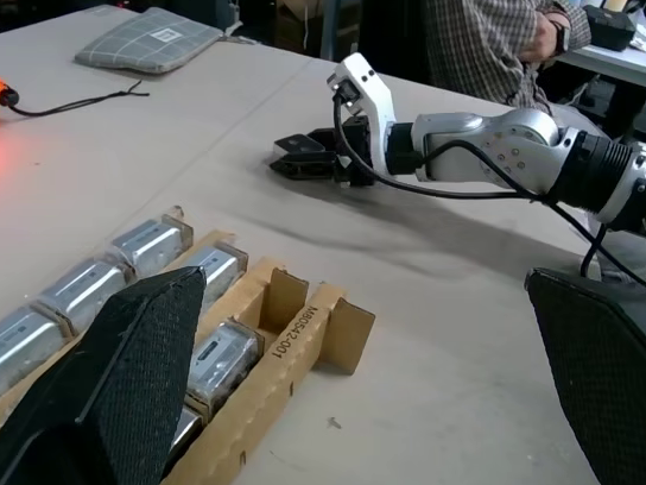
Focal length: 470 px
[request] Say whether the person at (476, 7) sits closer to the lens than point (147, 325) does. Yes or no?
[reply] No.
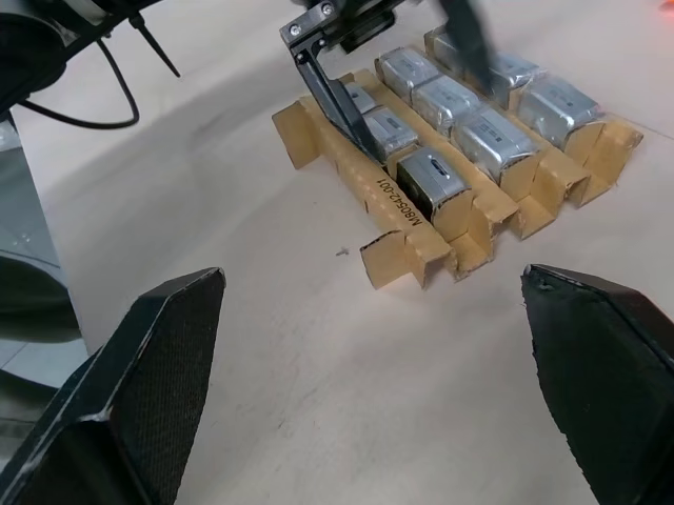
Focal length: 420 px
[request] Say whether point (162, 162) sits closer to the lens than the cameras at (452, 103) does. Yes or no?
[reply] No.
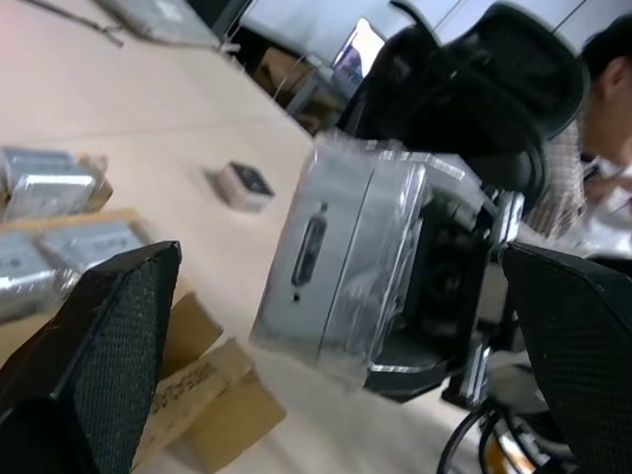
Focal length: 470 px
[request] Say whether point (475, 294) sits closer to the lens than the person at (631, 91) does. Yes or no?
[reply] Yes.
